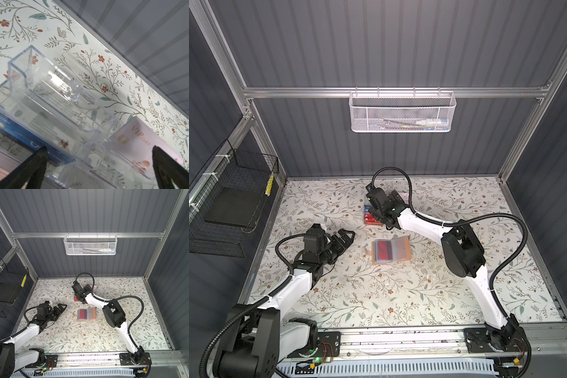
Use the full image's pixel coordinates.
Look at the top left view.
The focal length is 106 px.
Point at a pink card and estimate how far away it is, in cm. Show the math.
Position in the image: (135, 139)
Opposite edges: (133, 164), (159, 136)
Apparent size = √((159 − 133)² + (164 − 136)²) = 38 px
Real size ≈ 4.5 cm
Depth = focal length × real size ÷ apparent size = 106 × 4.5 ÷ 38 = 12.6 cm
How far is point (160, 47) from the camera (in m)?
0.284
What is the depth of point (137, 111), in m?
0.274
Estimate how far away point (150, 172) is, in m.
0.131
